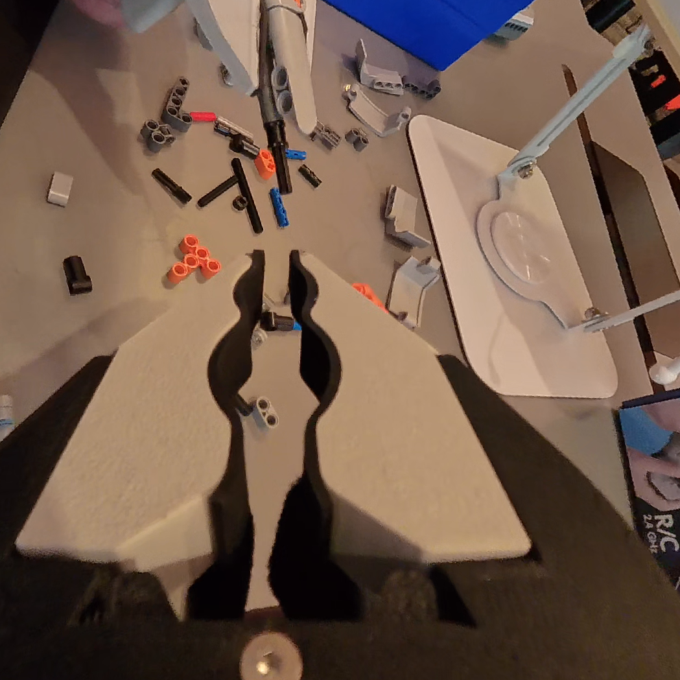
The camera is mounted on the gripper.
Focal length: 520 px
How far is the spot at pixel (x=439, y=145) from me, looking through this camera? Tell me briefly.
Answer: I'd say 0.413 m.
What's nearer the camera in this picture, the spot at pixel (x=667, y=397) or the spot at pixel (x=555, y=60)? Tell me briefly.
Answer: The spot at pixel (x=667, y=397) is closer.
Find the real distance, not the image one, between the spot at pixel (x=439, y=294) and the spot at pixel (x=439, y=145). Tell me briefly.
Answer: 0.137 m or so.
